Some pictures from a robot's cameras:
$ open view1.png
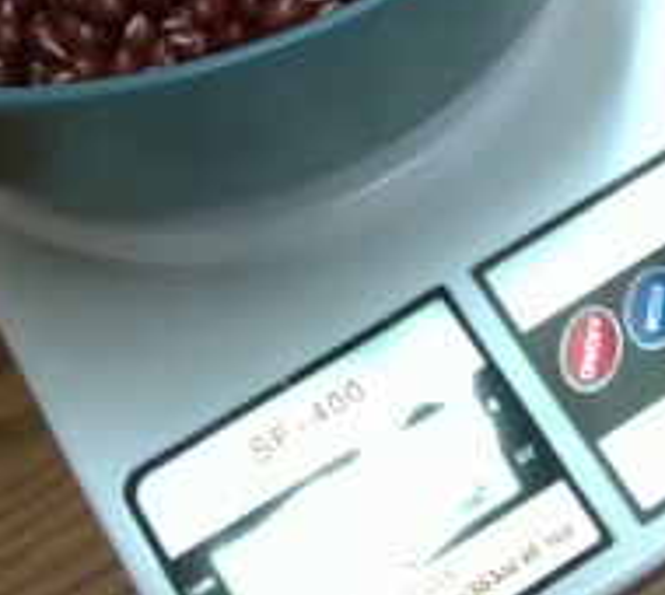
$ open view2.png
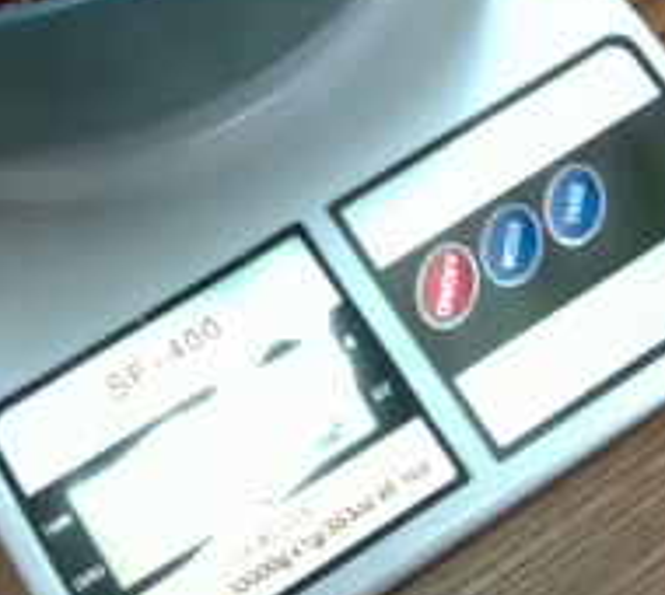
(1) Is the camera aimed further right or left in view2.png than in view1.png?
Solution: right
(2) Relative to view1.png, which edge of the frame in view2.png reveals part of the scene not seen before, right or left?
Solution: right
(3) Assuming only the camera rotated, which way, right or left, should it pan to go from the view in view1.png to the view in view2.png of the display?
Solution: right
